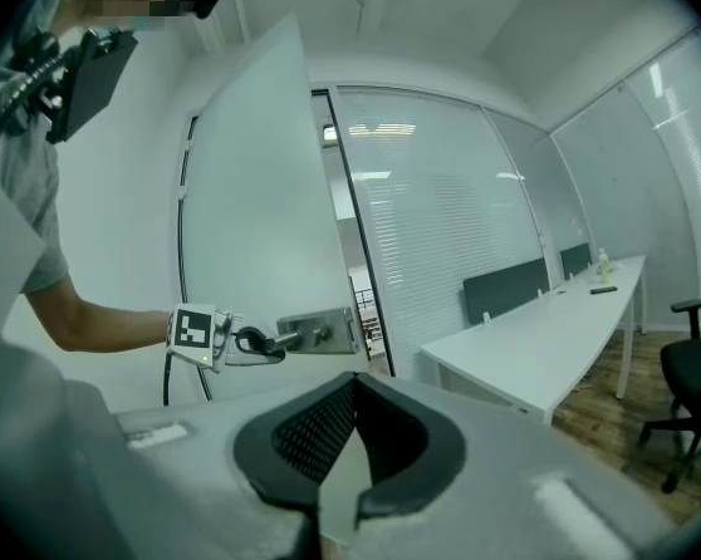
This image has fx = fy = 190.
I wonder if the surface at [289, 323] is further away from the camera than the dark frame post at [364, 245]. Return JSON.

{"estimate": false}

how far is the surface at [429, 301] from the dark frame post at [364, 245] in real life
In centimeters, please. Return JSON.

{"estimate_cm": 38.7}

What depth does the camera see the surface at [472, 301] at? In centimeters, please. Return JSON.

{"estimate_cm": 79.3}

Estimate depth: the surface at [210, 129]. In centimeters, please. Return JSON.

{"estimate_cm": 74.3}

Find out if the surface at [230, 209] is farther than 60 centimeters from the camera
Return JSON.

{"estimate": true}

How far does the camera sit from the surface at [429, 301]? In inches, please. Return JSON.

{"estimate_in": 32.1}

